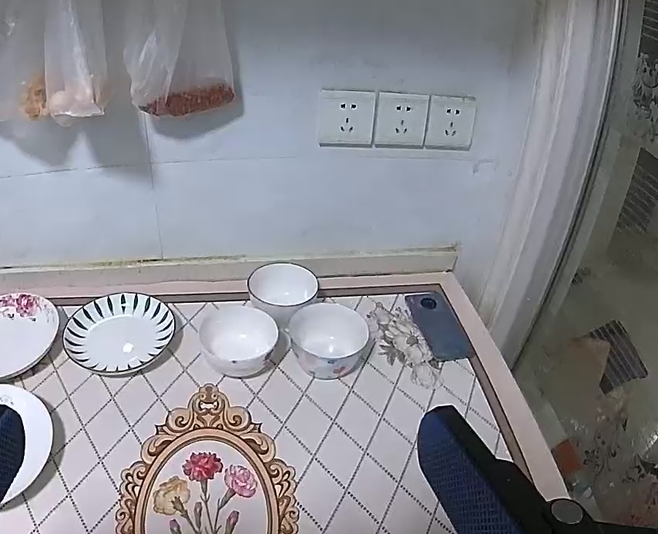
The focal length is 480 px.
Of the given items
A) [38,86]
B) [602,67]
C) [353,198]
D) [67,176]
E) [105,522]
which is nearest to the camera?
[105,522]

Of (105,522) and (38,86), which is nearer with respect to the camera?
(105,522)

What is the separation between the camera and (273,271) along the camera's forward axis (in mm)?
779

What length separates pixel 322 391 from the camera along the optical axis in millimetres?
659

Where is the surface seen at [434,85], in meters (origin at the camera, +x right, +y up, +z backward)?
(0.178, 0.282, -0.705)

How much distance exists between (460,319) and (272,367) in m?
0.346

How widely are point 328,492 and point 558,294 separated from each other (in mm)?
550

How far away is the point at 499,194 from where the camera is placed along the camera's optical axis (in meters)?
0.863

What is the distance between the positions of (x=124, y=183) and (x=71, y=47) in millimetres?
262

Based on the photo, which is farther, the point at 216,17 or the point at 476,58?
the point at 476,58

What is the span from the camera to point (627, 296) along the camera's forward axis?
0.733 metres

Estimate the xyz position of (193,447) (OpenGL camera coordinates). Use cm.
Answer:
(-16.6, -23.1, -55.5)

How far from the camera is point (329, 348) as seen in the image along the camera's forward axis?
711 mm

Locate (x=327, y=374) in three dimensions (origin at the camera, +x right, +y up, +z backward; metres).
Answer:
(0.000, -0.150, -0.658)

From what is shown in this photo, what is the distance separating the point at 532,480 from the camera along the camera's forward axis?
1.834 ft

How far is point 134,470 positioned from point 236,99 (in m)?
0.530

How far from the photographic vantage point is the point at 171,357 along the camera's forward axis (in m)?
0.675

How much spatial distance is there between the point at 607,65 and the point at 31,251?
1.004 m

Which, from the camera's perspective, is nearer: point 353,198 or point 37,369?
point 37,369

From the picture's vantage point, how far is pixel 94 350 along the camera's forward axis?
659mm

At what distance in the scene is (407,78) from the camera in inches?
27.10

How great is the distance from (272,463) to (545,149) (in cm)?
59.4

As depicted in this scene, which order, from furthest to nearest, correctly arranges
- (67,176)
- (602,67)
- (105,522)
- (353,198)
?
(353,198), (67,176), (602,67), (105,522)
